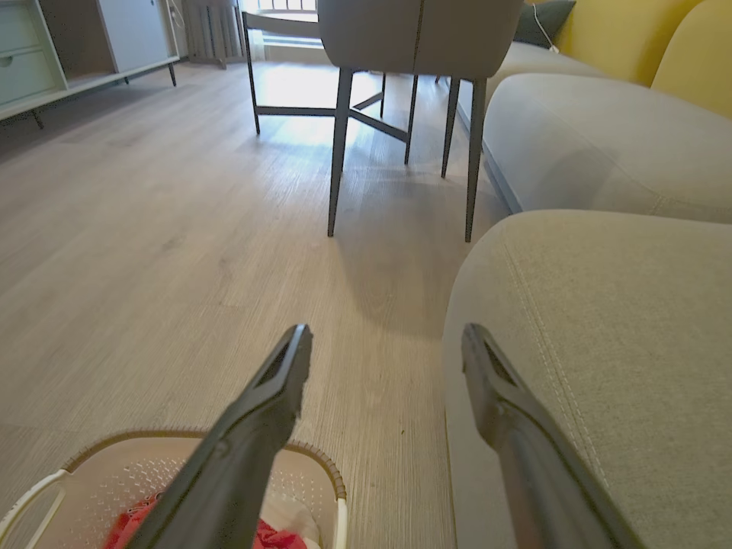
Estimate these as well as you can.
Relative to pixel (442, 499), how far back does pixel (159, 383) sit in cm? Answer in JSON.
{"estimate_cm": 15.0}
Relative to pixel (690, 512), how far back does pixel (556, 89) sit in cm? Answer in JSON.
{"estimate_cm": 90.2}
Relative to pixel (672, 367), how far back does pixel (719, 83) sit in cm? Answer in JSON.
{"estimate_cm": 89.6}
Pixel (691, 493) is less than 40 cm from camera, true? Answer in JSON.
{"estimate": true}
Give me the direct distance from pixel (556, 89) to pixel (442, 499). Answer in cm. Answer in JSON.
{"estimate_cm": 112.7}
